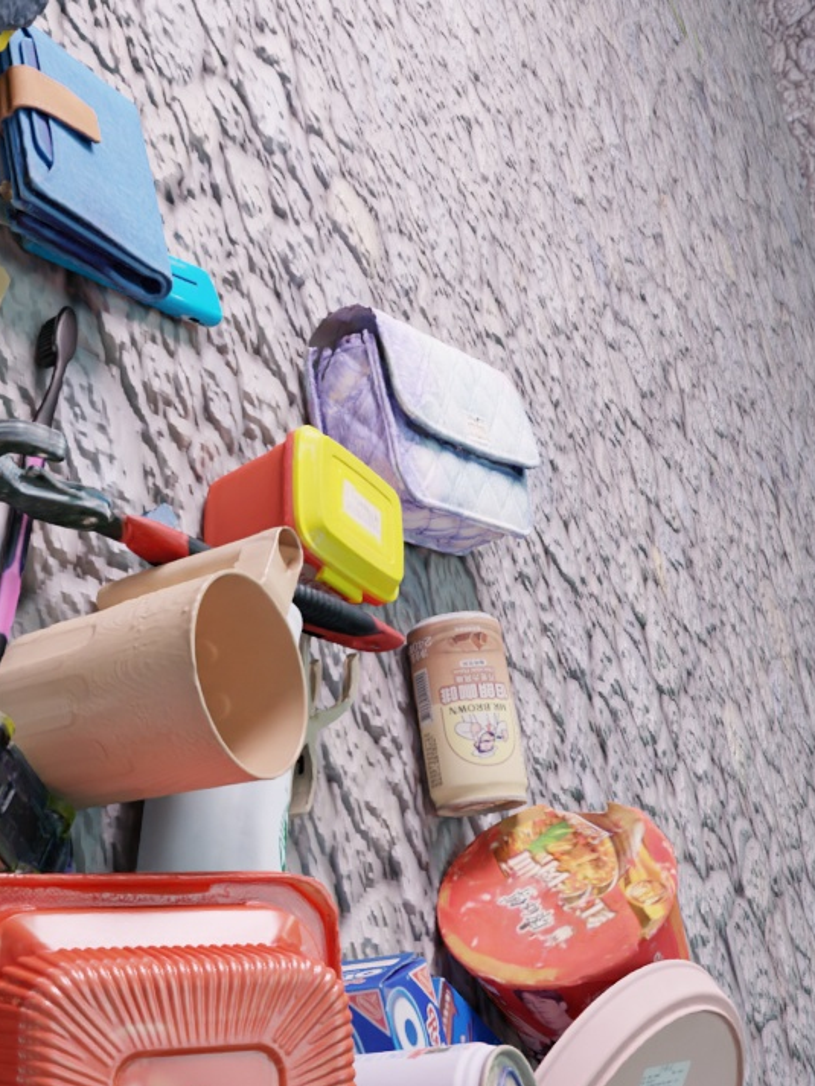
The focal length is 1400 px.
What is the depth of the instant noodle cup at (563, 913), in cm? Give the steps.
Endpoints: (463, 966), (665, 835)
Physical size ≈ 13.9 cm
Size in pixels = √((665 - 463)² + (966 - 835)²) = 241 px
Depth = focal length · physical size / size in pixels = 1400 · 13.9 / 241 = 80.7 cm
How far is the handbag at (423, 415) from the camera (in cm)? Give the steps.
Endpoints: (342, 307), (527, 536)
Physical size ≈ 19.1 cm
Size in pixels = √((527 - 342)² + (536 - 307)²) = 294 px
Depth = focal length · physical size / size in pixels = 1400 · 19.1 / 294 = 91.0 cm
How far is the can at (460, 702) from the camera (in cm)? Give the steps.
Endpoints: (449, 613), (482, 813)
Physical size ≈ 12.3 cm
Size in pixels = √((482 - 449)² + (813 - 613)²) = 203 px
Depth = focal length · physical size / size in pixels = 1400 · 12.3 / 203 = 84.8 cm
